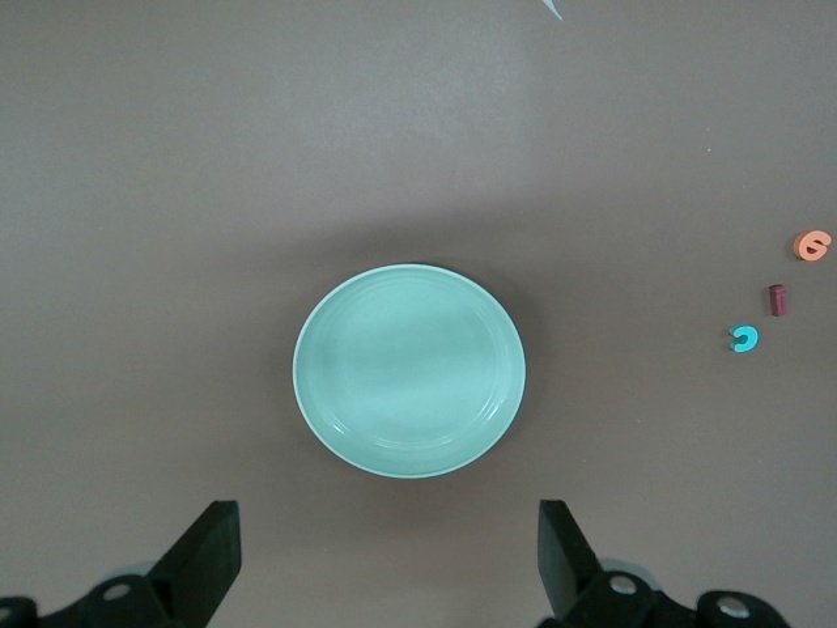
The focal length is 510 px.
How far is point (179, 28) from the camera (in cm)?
37.3
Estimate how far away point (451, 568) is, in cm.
52.0
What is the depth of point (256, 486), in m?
0.487
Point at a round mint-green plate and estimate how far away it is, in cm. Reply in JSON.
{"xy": [411, 365], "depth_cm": 45.0}
